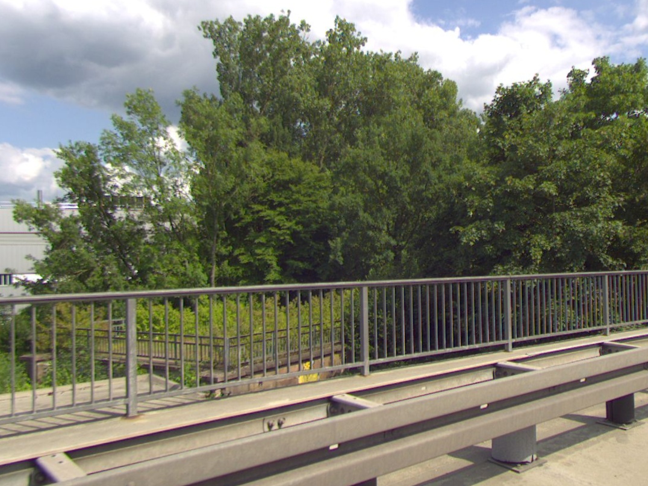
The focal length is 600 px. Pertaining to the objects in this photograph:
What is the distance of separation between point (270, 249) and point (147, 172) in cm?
843

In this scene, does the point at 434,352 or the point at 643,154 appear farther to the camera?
the point at 434,352

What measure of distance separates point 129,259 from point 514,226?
807 inches

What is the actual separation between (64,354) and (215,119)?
17462mm

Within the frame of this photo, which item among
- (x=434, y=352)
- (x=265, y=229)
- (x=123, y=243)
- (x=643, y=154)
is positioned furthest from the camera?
(x=265, y=229)

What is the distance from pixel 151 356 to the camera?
72.4 ft

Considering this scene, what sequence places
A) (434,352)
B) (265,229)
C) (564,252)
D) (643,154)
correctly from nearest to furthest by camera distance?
(564,252)
(643,154)
(434,352)
(265,229)

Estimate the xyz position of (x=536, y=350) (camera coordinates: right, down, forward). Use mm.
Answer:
(6565, 3196, 18006)

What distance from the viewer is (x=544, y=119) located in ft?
63.5

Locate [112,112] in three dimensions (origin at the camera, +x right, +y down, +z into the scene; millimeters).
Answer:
(-11626, -6914, 34118)

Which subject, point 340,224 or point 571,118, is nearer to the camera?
point 571,118

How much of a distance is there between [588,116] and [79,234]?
1078 inches

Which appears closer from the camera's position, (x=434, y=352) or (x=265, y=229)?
(x=434, y=352)

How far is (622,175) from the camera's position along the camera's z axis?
1958cm

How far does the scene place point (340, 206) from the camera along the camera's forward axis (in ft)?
114

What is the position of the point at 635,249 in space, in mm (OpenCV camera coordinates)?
(9371, 202, 17272)

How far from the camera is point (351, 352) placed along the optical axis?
25.8m

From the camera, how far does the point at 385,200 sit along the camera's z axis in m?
38.6

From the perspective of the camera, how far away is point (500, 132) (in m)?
23.3

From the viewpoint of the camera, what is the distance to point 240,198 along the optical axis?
35243mm

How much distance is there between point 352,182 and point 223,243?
948cm

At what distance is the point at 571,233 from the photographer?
58.9 ft

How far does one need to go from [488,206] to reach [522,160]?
432cm
